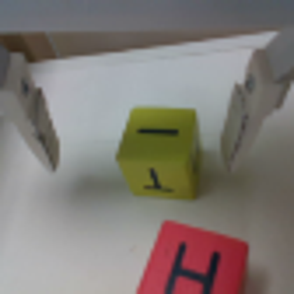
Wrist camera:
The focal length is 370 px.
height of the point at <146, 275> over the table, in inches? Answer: ~1.4 inches
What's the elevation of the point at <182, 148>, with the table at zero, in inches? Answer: ~1.5 inches
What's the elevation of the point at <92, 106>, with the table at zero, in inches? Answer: ~0.0 inches
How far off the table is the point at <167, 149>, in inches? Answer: ~1.5 inches
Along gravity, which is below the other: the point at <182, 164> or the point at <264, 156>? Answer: the point at <264, 156>
